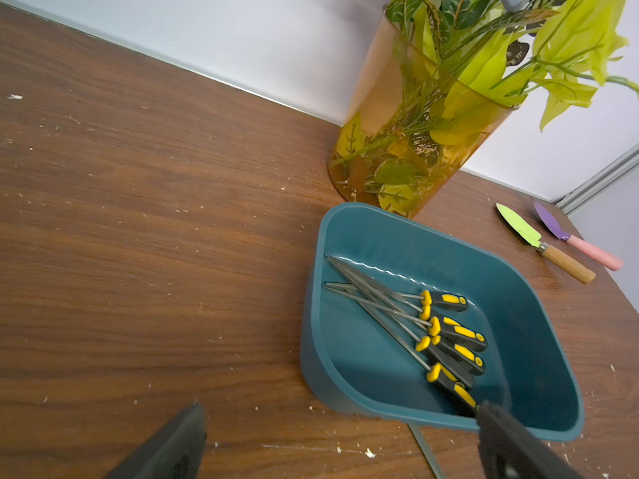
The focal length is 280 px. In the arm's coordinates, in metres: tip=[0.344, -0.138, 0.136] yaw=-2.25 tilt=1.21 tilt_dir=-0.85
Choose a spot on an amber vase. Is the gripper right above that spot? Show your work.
Amber vase: pixel (418, 124)
Going straight down, the gripper lands at: (261, 455)
Gap right in the picture ≈ 0.089 m
Gap up in the picture ≈ 0.252 m
Picture right, in the arm's axes = (cos(yaw), sin(yaw)) = (cos(-2.25), sin(-2.25)) = (-0.628, -0.778)
Picture up, in the arm's axes = (-sin(yaw), cos(yaw)) = (0.778, -0.628)
Move = gap right × picture right + gap up × picture up = 0.089 × (-0.628, -0.778) + 0.252 × (0.778, -0.628) = (0.140, -0.227) m
New position = tip + move = (0.344, -0.138) + (0.140, -0.227) = (0.484, -0.365) m
Length of the move = √(0.140² + (-0.227)²) = 0.267 m
Lined up (within 0.02 m)? 0.267 ≥ 0.02, so no
